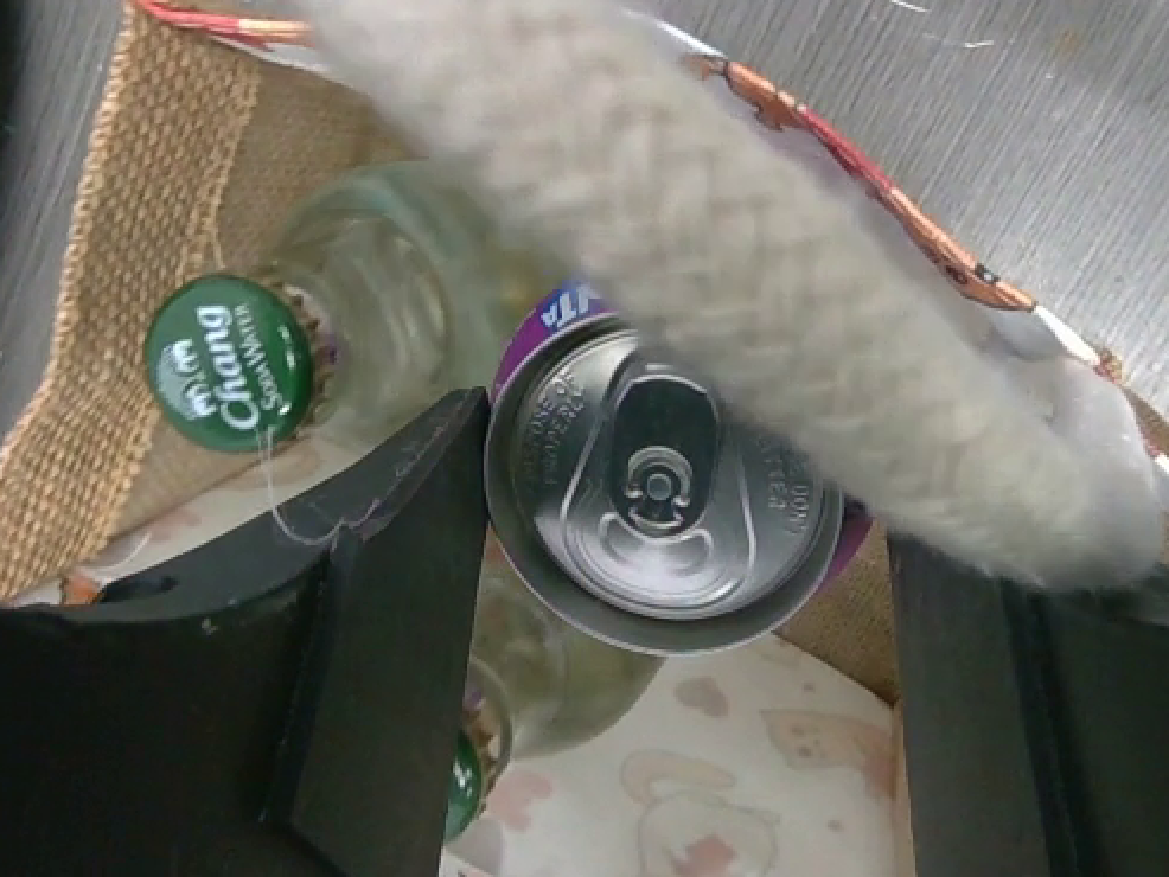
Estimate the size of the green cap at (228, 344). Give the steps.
Actual span ≈ 2.5 cm
Edges: (228, 276), (228, 451)
Span in pixels = 451 − 276 = 175 px
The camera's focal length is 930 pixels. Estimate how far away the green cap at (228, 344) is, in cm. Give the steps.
Distance = focal length × actual span ÷ span in pixels = 930 × 2.5 ÷ 175 = 13.3 cm
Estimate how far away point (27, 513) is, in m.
0.167
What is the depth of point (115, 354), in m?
0.165
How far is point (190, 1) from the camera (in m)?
0.145
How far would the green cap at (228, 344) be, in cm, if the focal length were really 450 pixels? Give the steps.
Distance = focal length × actual span ÷ span in pixels = 450 × 2.5 ÷ 175 = 6.4 cm
